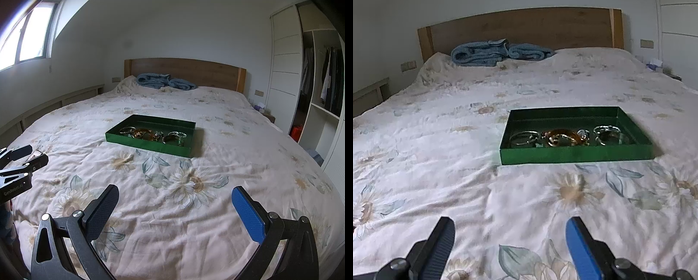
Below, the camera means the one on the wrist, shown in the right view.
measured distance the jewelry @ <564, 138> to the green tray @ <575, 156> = 3.1 in.
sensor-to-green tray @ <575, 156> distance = 15.7 in.
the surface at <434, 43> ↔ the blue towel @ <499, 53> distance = 28.5 in.
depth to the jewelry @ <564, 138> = 18.5 in.
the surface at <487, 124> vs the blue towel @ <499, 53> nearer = The surface at <487, 124>.
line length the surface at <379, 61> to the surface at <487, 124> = 74.5 in.
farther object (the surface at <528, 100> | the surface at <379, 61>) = The surface at <379, 61>.
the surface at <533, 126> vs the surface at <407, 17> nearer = The surface at <533, 126>.
